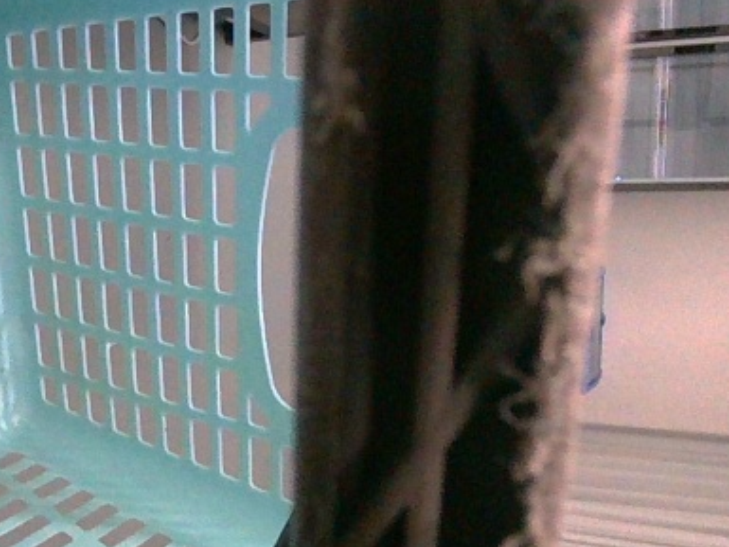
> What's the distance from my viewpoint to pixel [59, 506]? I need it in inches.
I'd estimate 12.3 in.
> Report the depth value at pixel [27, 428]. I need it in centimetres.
It's roughly 35.3 cm from the lens.
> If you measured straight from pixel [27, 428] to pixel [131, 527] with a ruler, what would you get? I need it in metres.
Best guess: 0.086 m.
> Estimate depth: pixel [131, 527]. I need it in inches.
I'd say 12.1 in.
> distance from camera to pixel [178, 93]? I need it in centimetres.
27.9 cm.
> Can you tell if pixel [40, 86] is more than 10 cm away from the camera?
Yes.
